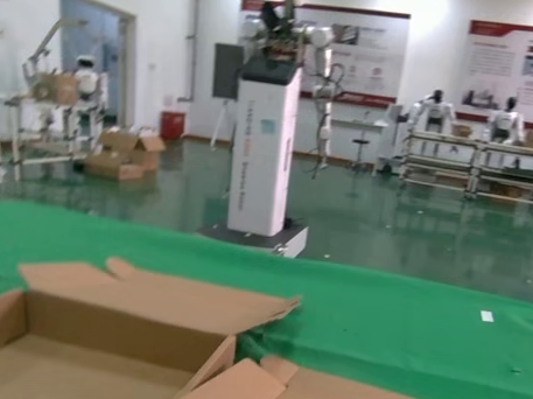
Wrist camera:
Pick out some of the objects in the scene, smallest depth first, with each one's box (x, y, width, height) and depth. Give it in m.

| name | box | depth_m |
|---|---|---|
| brown cardboard box | [31, 74, 48, 32] | 4.210 |
| brown cardboard box | [84, 150, 61, 31] | 4.649 |
| white robot | [73, 56, 27, 46] | 4.656 |
| brown cardboard box | [132, 134, 34, 38] | 4.983 |
| white robot | [484, 97, 42, 48] | 5.778 |
| white robot | [408, 90, 47, 66] | 5.903 |
| brown cardboard box | [451, 124, 21, 15] | 6.015 |
| red box | [161, 111, 24, 29] | 6.707 |

